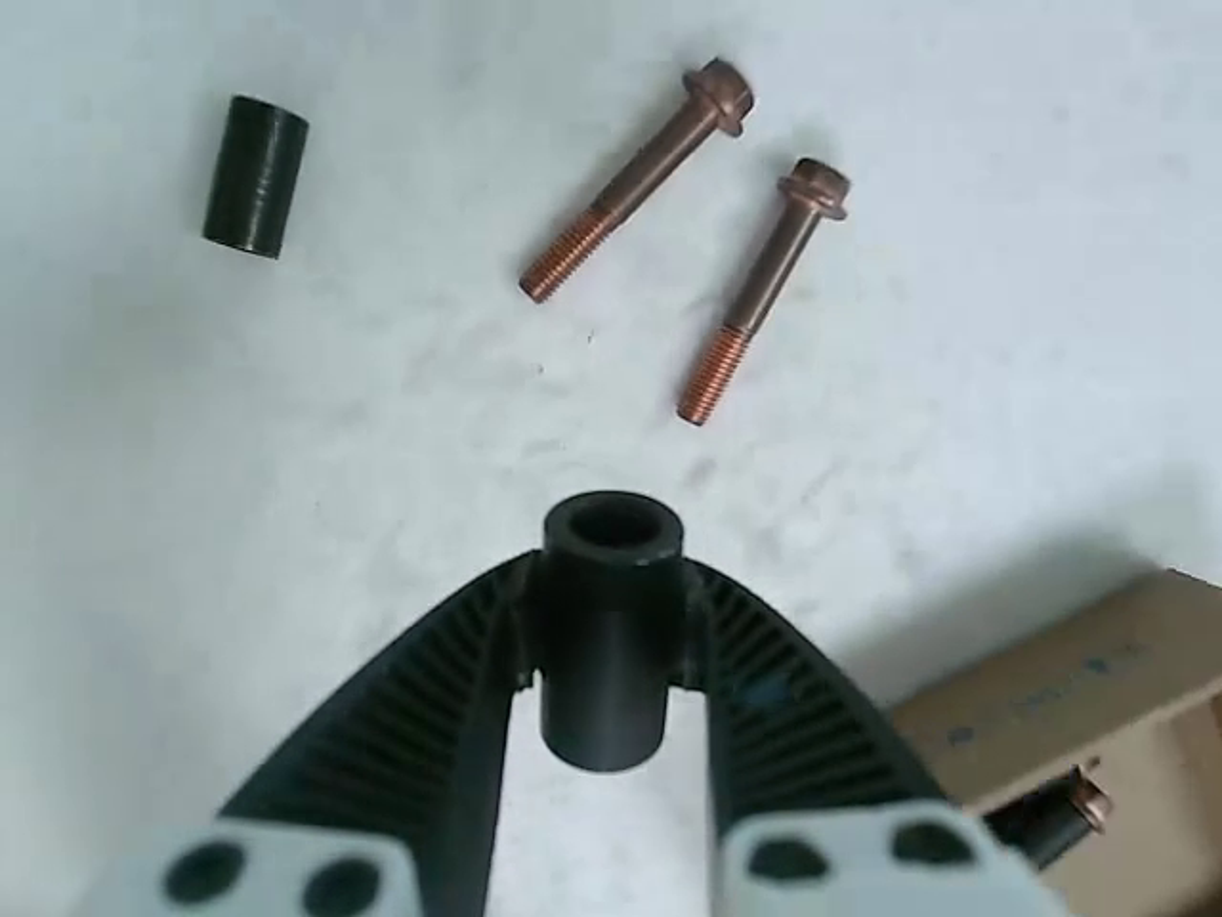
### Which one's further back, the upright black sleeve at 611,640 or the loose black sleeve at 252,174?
The loose black sleeve

